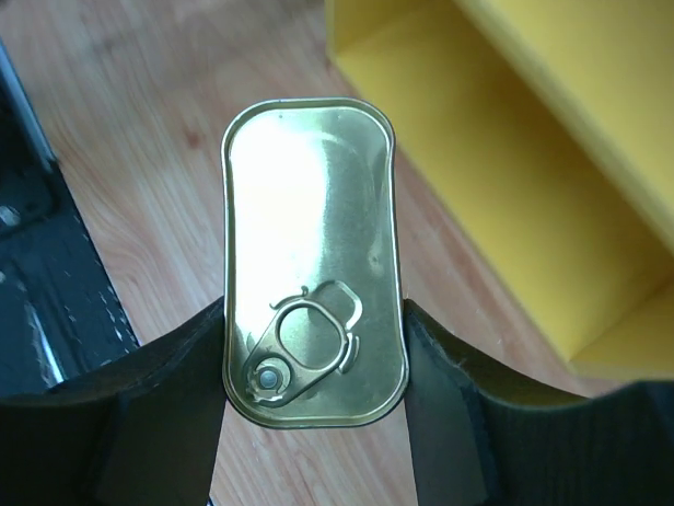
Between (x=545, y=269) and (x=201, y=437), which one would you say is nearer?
(x=201, y=437)

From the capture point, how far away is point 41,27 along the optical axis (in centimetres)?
40.1

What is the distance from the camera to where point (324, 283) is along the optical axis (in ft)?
0.407

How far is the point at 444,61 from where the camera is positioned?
15.04 inches

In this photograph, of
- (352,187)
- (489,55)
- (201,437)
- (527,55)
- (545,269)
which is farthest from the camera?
(489,55)

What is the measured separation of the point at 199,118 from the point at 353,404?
13.29 inches

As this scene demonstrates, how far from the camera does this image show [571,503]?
0.146 feet

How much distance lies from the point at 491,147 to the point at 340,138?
274 mm

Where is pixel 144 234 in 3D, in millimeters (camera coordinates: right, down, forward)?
(-164, -15, 361)

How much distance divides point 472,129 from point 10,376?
0.431 meters

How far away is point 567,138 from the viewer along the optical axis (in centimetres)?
36.8

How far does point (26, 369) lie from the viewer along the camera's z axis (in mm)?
336

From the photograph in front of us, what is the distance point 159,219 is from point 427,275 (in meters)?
0.233

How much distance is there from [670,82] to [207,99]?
0.340m

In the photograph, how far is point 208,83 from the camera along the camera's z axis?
39.0cm

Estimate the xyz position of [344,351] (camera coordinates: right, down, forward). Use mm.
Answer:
(2, 27, 119)

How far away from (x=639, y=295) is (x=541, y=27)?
0.259 meters

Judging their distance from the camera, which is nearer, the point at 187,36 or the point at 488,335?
the point at 488,335

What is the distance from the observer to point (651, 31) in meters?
0.177

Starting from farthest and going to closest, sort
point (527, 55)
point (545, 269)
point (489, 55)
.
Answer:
point (489, 55) → point (545, 269) → point (527, 55)

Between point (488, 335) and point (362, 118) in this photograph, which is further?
point (488, 335)

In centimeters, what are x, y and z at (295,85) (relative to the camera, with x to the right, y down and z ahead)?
(-3.8, -15.3, 39.0)

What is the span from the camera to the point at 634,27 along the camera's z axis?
178 mm
